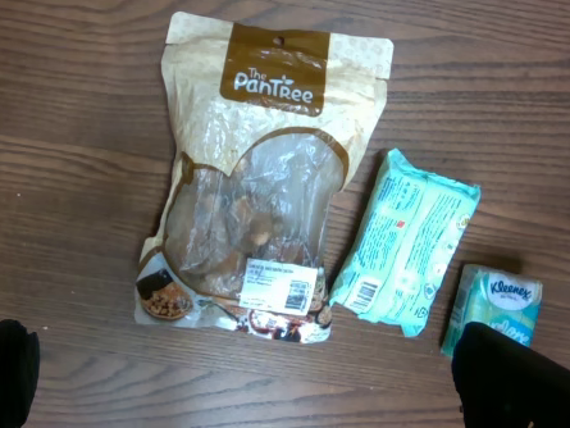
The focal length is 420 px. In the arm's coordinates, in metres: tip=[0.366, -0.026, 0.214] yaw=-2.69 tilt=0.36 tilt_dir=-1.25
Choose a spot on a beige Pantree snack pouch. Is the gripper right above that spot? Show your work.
Beige Pantree snack pouch: pixel (277, 92)
Spot straight below the gripper: (217, 218)
Gap right in the picture ≈ 0.040 m
Gap up in the picture ≈ 0.085 m
Picture right, in the arm's axes = (cos(yaw), sin(yaw)) = (cos(-2.69), sin(-2.69)) = (-0.900, -0.436)
Picture up, in the arm's axes = (-sin(yaw), cos(yaw)) = (0.436, -0.900)
Move = gap right × picture right + gap up × picture up = 0.040 × (-0.900, -0.436) + 0.085 × (0.436, -0.900) = (0.001, -0.094) m
Goal = tip + move = (0.366, -0.026) + (0.001, -0.094) = (0.367, -0.120) m
Length of the move = √(0.001² + (-0.094)²) = 0.094 m
Lined up (within 0.02 m)? 0.094 ≥ 0.02, so no
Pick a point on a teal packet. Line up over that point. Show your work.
Teal packet: pixel (423, 204)
Spot straight below the gripper: (217, 218)
Gap right in the picture ≈ 0.145 m
Gap up in the picture ≈ 0.010 m
Picture right, in the arm's axes = (cos(yaw), sin(yaw)) = (cos(-2.69), sin(-2.69)) = (-0.900, -0.436)
Picture up, in the arm's axes = (-sin(yaw), cos(yaw)) = (0.436, -0.900)
Move = gap right × picture right + gap up × picture up = 0.145 × (-0.900, -0.436) + 0.010 × (0.436, -0.900) = (-0.126, -0.072) m
Goal = tip + move = (0.366, -0.026) + (-0.126, -0.072) = (0.240, -0.098) m
Length of the move = √((-0.126)² + (-0.072)²) = 0.145 m
Lined up already (within 0.02 m)? 0.145 ≥ 0.02, so no
